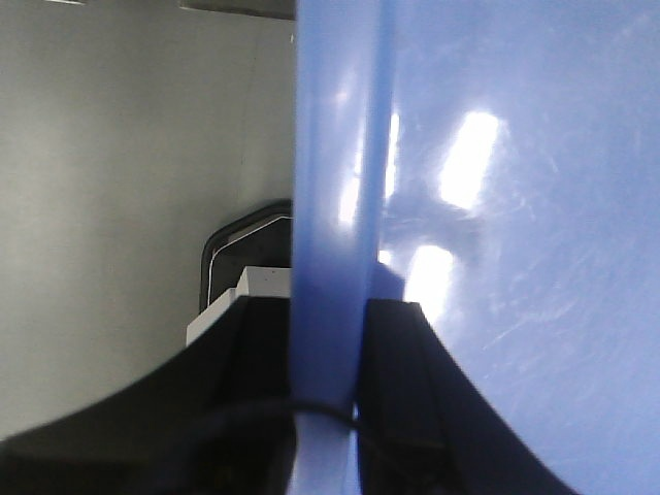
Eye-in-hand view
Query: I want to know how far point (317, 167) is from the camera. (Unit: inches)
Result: 3.8 in from the camera.
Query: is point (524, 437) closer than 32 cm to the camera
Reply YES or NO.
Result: YES
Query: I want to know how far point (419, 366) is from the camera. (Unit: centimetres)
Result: The depth is 8.9 cm.
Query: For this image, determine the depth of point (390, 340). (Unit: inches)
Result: 3.8 in or so.
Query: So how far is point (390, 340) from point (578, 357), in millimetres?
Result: They're about 106 mm apart.
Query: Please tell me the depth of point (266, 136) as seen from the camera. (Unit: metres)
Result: I'd estimate 1.027 m.
